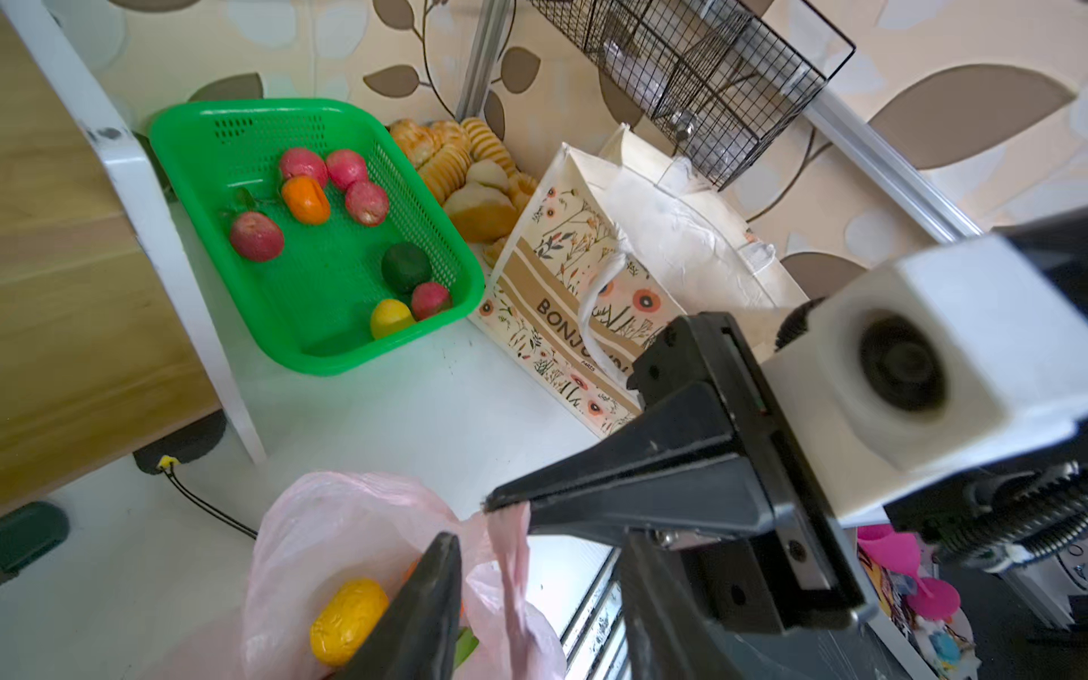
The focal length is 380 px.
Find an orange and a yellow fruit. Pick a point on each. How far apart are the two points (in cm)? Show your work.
Orange: pixel (304, 194), depth ≈ 50.7 cm
Yellow fruit: pixel (391, 317), depth ≈ 47.9 cm
Gap across the image ≈ 20.2 cm
Depth gap = 50.7 - 47.9 = 2.8 cm
Distance = sqrt(gap across the image^2 + depth gap^2) = sqrt(20.2^2 + 2.8^2) = 20.4 cm
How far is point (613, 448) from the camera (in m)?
0.118
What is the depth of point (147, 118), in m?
0.444
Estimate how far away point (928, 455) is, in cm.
7.5
